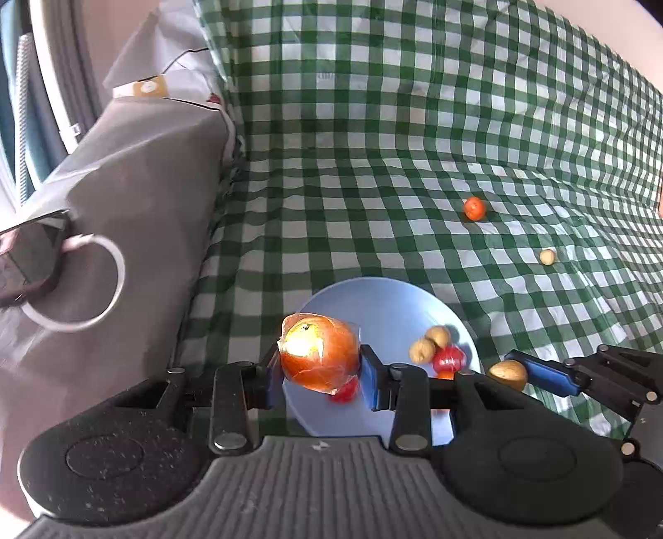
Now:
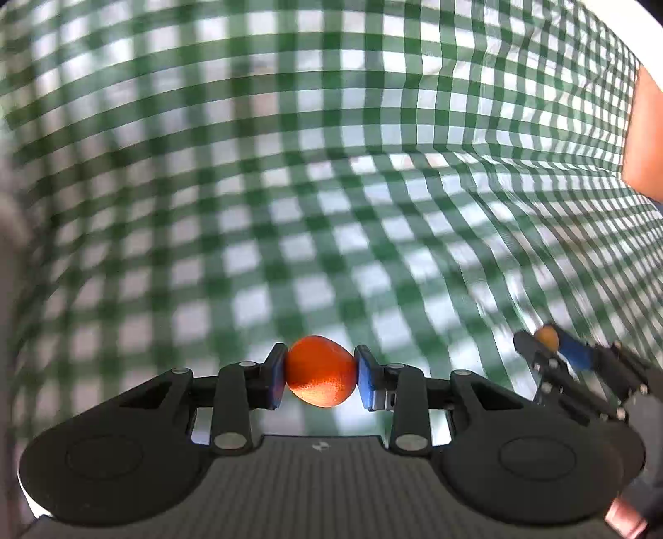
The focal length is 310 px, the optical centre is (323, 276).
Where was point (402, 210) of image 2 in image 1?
[500, 199]
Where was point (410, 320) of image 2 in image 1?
[510, 253]
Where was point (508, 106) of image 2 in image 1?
[569, 143]
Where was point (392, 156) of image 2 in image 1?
[492, 166]
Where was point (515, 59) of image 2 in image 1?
[575, 108]
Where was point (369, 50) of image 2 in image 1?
[483, 92]
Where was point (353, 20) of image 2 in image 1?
[475, 70]
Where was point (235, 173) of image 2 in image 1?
[393, 156]
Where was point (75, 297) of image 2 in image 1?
[279, 203]
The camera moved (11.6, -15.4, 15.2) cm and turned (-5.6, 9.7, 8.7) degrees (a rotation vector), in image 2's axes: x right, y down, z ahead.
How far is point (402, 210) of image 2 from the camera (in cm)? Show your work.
Match in image 1: (500, 199)
Lens distortion: too large to triangulate
Depth ≈ 36.3 cm
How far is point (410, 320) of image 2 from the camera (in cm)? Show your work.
Match in image 1: (510, 253)
Lens distortion: too large to triangulate
Depth ≈ 28.3 cm
